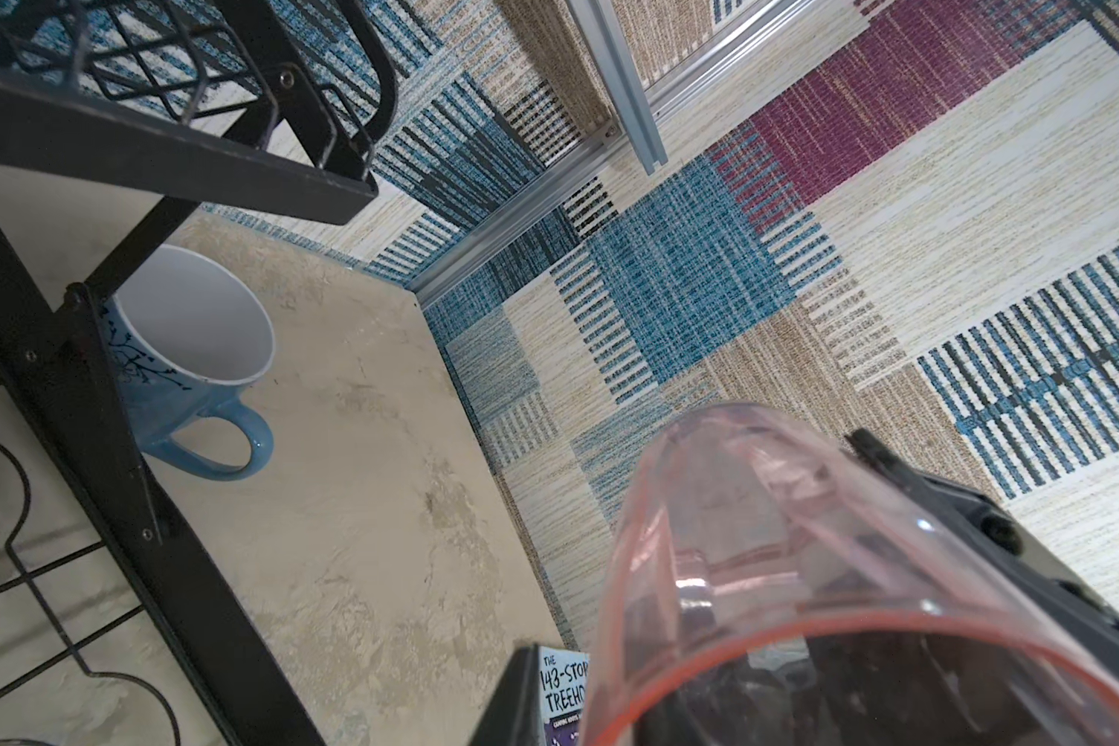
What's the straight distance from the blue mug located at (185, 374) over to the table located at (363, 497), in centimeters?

23.2 cm.

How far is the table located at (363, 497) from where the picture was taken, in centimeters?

45.1 cm.

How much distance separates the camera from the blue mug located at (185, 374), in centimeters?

24.1 cm.

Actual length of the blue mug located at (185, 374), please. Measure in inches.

4.7 in.

